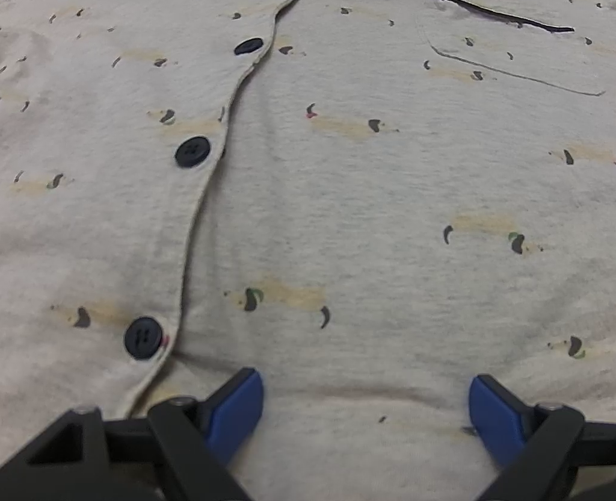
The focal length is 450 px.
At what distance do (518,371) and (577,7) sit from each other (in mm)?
323

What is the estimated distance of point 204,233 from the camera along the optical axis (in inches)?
6.05

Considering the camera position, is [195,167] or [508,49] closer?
[195,167]

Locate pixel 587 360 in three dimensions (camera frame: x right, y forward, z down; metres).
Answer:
(0.093, 0.125, 0.036)

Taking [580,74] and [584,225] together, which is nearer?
[584,225]

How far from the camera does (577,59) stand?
0.747 feet

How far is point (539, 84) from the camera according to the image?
0.682 ft

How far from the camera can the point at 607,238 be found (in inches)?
5.85

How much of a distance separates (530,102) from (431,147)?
0.072 metres

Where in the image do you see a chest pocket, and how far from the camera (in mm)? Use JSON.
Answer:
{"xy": [505, 47], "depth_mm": 229}

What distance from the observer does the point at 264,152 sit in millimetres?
175

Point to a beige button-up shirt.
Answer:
(384,174)

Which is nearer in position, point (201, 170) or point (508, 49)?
point (201, 170)

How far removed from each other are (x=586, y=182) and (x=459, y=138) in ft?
0.195

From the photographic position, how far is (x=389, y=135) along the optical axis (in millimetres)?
181

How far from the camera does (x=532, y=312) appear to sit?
13.6 centimetres

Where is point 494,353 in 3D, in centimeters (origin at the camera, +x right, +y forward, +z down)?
(5.9, 13.1, 3.2)

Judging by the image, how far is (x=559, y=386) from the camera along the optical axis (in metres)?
0.122

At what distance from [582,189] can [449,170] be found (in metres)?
0.060
